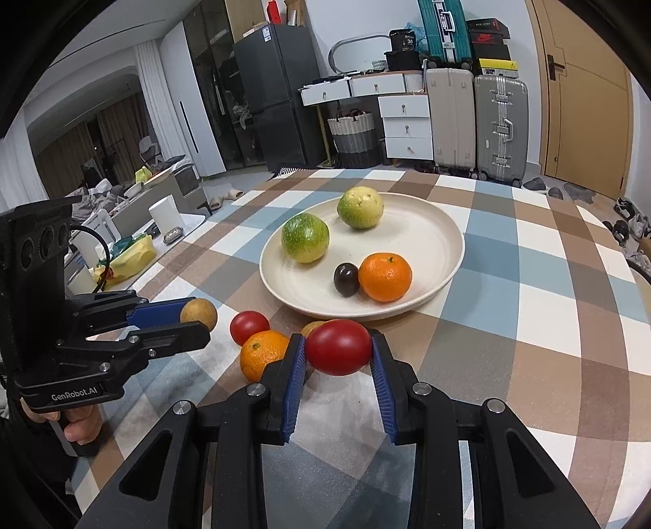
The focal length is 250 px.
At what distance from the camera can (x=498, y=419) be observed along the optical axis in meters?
0.056

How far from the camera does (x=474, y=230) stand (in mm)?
266

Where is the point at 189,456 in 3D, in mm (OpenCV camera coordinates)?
(-42, 50, 48)

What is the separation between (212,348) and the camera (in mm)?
207

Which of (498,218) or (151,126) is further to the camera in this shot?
(151,126)

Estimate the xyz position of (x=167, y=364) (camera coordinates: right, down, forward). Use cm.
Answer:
(-17.2, 8.5, 19.9)

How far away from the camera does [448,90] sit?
151.1 cm

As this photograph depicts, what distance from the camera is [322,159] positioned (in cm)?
266.1

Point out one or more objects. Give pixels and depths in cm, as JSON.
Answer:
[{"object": "dark plum", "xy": [346, 279], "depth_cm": 21.0}, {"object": "red tomato", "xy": [339, 347], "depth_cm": 11.3}, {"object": "cream plate", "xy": [444, 228], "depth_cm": 25.1}]

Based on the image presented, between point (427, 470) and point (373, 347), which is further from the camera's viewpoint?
point (373, 347)

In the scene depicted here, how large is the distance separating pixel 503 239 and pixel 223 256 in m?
0.369

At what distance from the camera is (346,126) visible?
2032 millimetres

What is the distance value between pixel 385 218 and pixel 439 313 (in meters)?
0.157

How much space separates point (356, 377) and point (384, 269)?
0.273 feet

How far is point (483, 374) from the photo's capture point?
143 millimetres

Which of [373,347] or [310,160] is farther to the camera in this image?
[310,160]

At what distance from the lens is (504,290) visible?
192mm

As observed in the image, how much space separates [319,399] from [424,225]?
222 mm
